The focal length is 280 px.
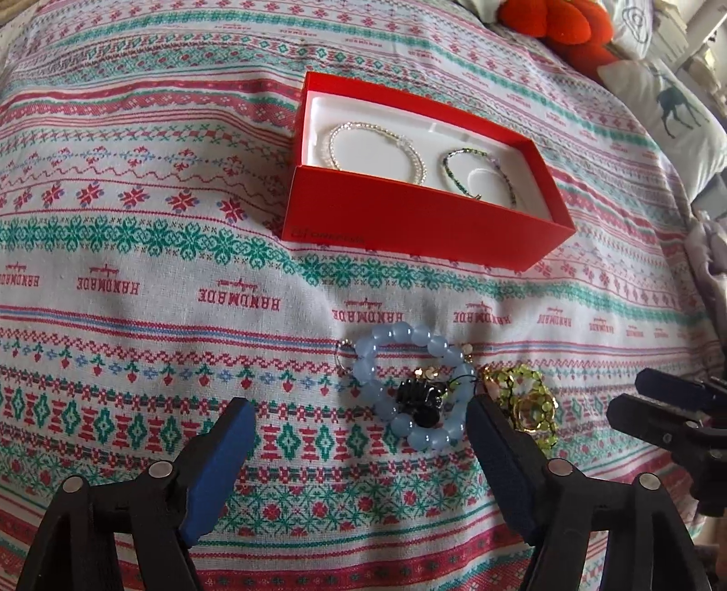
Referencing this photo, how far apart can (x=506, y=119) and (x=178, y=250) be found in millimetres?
365

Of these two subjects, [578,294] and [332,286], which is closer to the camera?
[332,286]

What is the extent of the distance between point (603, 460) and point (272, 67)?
0.393 m

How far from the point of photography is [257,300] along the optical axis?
15.9 centimetres

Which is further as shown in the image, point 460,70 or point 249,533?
point 460,70

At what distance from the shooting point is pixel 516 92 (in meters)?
0.350

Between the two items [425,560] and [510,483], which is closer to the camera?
[510,483]

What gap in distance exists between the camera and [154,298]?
138 mm

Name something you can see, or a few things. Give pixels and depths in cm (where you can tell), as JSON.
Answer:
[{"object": "pale blue bead bracelet", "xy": [368, 363]}, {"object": "dark green beaded bracelet", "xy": [446, 168]}, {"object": "red box", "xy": [427, 218], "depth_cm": 17.2}, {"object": "pearl bracelet", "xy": [331, 143]}, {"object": "deer-print pillow", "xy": [672, 113]}]

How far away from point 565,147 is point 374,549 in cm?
47.8

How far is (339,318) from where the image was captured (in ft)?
0.588

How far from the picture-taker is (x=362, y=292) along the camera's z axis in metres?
0.185

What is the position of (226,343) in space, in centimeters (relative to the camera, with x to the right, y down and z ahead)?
(-6.4, 1.8, 14.7)

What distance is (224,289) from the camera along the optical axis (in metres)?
0.153

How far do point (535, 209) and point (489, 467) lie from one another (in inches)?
7.51

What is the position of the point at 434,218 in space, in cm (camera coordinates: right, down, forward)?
(3.8, -4.6, 17.3)

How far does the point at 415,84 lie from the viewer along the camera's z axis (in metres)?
0.261

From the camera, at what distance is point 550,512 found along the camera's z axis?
57 mm
